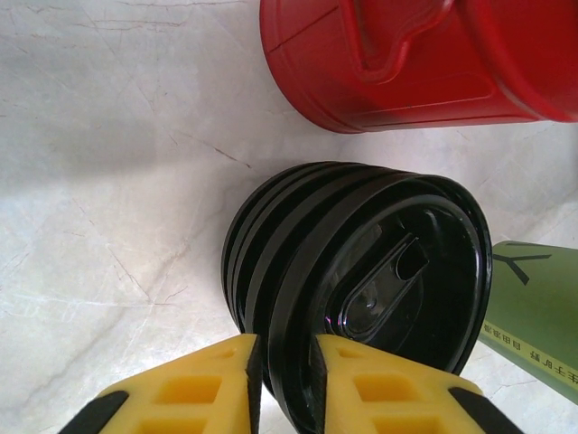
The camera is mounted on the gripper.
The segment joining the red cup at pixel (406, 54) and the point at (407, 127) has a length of 0.050 metres.
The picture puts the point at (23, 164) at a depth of 0.120 metres.
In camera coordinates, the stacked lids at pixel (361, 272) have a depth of 0.119 metres.
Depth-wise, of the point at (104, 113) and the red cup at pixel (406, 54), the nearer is the red cup at pixel (406, 54).
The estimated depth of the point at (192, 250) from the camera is 0.150 metres.
